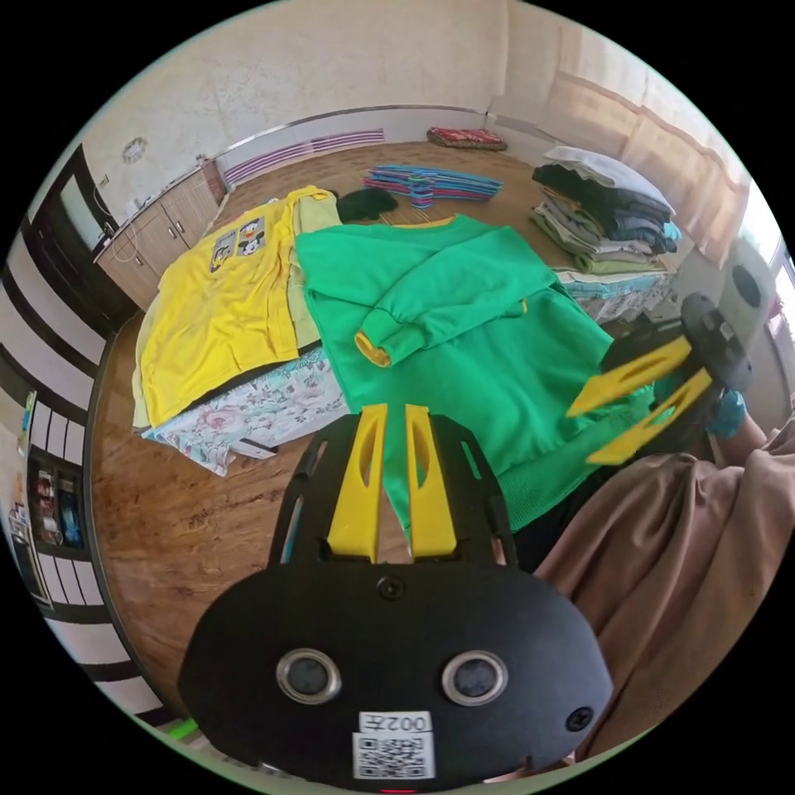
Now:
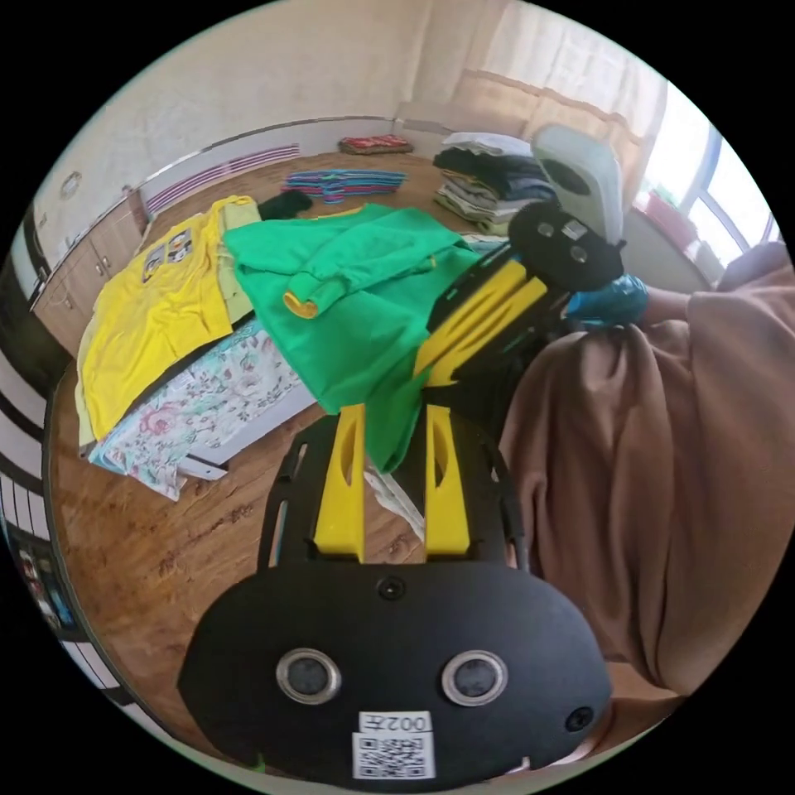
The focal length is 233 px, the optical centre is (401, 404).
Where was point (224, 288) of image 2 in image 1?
[292, 308]
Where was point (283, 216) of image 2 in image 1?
[365, 218]
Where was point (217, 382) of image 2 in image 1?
[279, 394]
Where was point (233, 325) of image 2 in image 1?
[300, 350]
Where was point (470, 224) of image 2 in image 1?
[567, 255]
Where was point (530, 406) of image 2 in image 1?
[570, 550]
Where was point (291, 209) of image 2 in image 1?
[374, 209]
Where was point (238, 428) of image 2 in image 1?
[293, 427]
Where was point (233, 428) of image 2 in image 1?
[289, 427]
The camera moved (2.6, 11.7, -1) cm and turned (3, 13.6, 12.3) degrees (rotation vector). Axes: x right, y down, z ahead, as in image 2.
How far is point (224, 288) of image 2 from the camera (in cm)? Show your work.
Match in image 1: (292, 308)
Lens distortion: too large to triangulate
Estimated depth ~ 32.8 cm
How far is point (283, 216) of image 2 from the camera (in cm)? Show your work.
Match in image 1: (365, 218)
Lens distortion: too large to triangulate
Estimated depth ~ 53.5 cm
